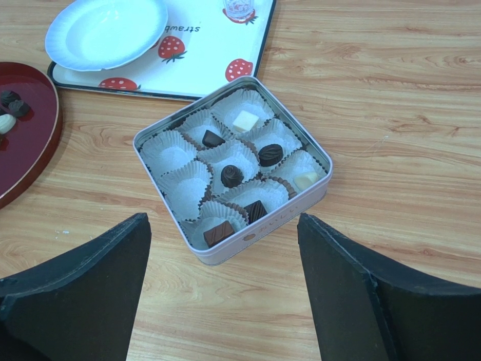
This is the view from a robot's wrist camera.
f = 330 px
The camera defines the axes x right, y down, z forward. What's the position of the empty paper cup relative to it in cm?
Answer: (-7.7, -4.5, 44.3)
